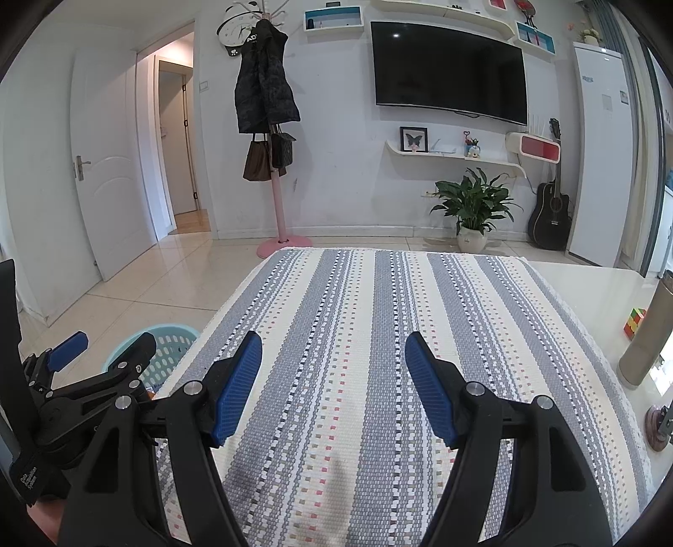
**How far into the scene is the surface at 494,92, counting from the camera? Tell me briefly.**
It's about 1.16 meters away.

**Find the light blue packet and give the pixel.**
I don't see the light blue packet anywhere in the frame.

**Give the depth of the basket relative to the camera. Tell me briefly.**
The camera is 0.52 meters from the basket.

